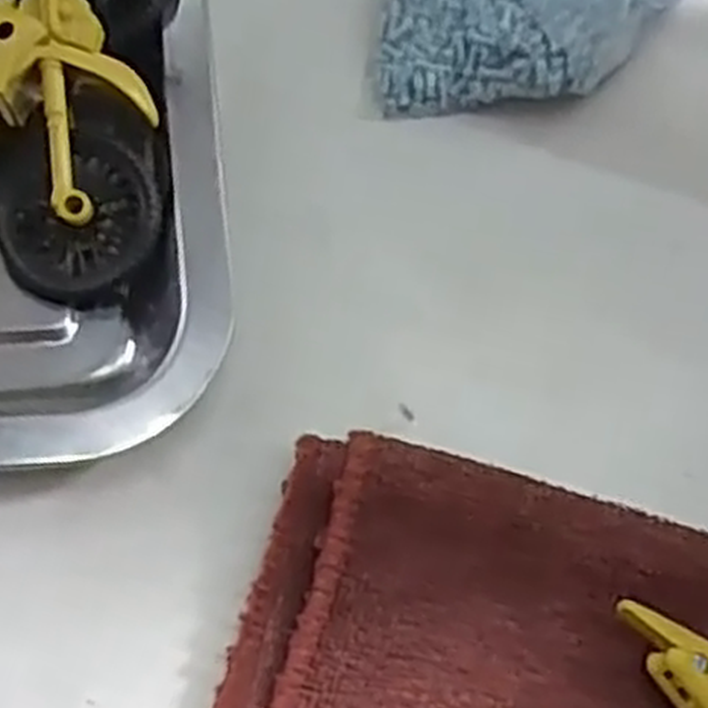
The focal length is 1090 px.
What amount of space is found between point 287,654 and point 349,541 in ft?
0.087

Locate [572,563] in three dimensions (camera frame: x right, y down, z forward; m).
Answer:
(0.046, 0.045, 0.235)

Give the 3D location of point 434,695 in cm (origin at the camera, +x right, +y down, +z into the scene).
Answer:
(1.7, 7.1, 22.6)

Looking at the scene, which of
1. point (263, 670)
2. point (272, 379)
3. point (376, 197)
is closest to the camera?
point (263, 670)

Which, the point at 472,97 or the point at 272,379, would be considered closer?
the point at 272,379

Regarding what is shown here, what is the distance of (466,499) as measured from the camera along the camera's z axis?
234mm

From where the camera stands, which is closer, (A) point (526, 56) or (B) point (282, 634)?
(B) point (282, 634)

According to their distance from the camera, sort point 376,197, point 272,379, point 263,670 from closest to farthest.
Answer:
point 263,670
point 272,379
point 376,197

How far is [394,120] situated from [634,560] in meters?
0.126

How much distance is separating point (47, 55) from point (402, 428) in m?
0.116

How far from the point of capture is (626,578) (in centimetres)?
23.5

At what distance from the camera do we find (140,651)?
0.738 feet

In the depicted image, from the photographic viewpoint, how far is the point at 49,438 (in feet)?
0.734

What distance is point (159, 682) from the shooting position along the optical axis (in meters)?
0.224

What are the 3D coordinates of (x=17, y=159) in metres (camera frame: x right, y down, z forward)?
(-0.078, -0.045, 0.253)

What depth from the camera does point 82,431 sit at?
0.740ft

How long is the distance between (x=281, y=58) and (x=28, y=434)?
0.391 feet

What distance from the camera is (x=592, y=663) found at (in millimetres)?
233

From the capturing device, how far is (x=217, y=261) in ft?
0.817

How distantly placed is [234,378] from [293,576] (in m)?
0.049

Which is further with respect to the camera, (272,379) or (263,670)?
(272,379)

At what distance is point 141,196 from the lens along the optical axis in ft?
0.821
